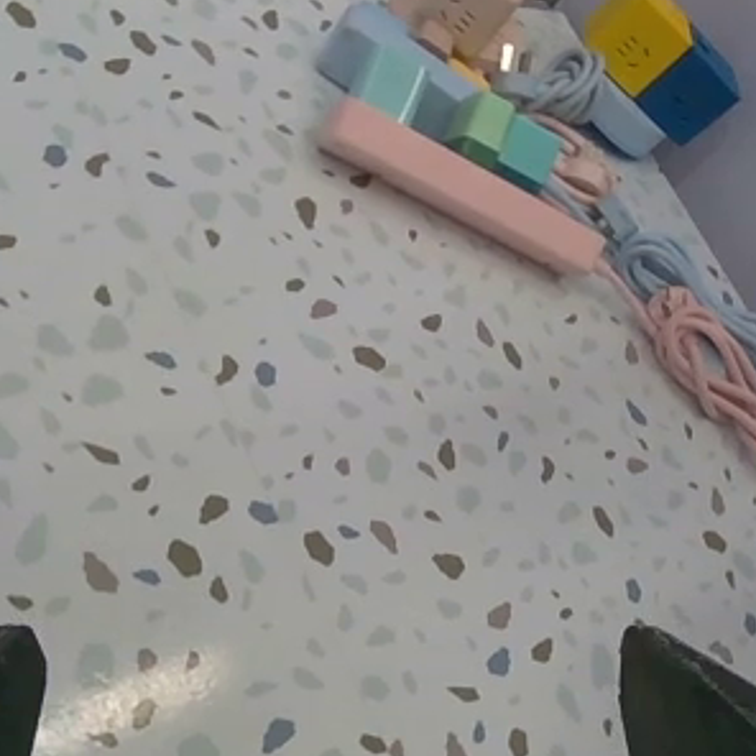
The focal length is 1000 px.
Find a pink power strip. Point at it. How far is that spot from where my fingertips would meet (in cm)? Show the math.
Where the fingertips would meet: at (326, 643), depth ≈ 14.8 cm
Pink power strip: at (361, 136), depth ≈ 59.4 cm
Forward = object depth - fingertip depth = 59.4 - 14.8 = 44.6 cm
Right of the fingertips ≈ -0.4 cm
Down from the fingertips ≈ -22.8 cm
Straight-line distance = sqrt(forward^2 + right^2 + down^2) = sqrt(44.6^2 + (-0.4)^2 + (-22.8)^2) = 50.1 cm
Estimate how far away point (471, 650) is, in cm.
51.1
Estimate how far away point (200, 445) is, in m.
0.48
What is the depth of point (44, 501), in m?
0.43
